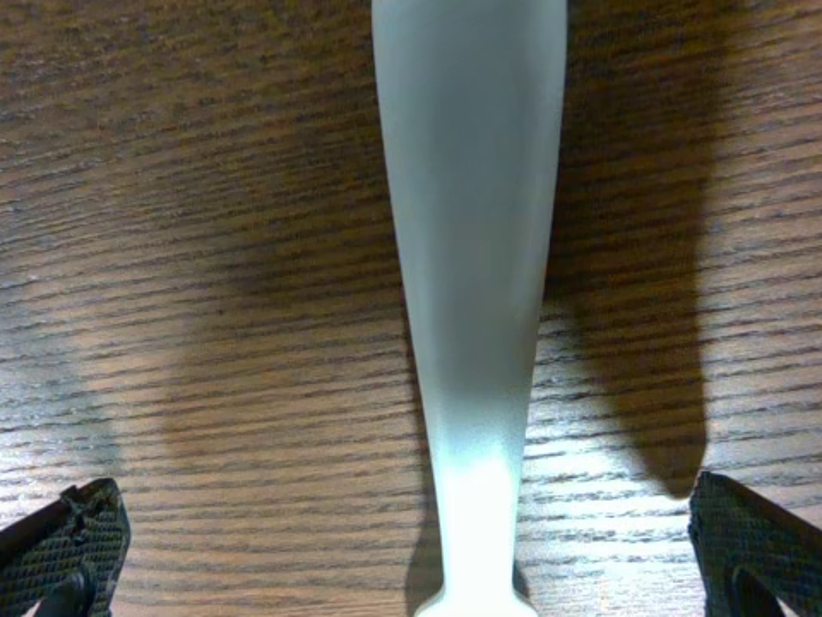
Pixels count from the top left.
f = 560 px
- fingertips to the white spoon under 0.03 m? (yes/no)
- No.
